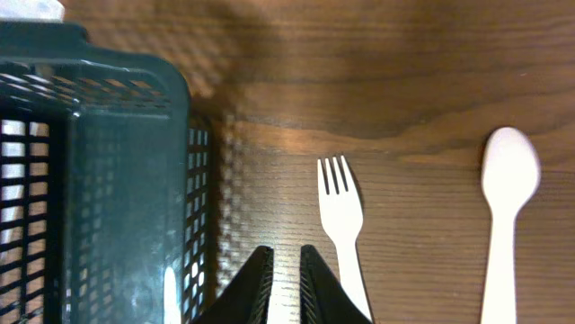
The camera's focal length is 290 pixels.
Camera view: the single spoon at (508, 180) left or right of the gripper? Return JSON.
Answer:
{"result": "right"}
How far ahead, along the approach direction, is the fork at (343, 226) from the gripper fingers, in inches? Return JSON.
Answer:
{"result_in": 3.3}
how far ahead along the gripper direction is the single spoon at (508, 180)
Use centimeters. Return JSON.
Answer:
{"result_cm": 9.1}
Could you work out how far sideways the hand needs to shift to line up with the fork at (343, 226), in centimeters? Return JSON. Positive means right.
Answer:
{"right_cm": 3.8}
